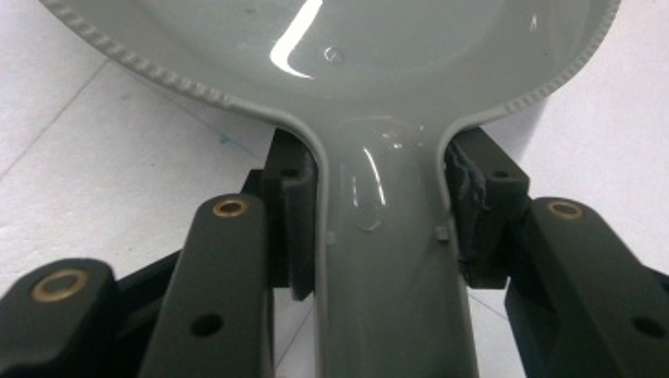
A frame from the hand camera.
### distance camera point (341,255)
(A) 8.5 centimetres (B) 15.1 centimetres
A

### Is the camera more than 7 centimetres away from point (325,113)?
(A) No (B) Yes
B

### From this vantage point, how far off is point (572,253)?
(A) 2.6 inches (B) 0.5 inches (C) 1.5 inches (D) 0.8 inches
A

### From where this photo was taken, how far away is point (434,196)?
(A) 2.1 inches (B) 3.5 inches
B

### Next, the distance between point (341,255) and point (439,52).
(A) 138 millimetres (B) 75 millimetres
B

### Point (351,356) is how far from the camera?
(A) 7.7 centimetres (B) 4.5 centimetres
A

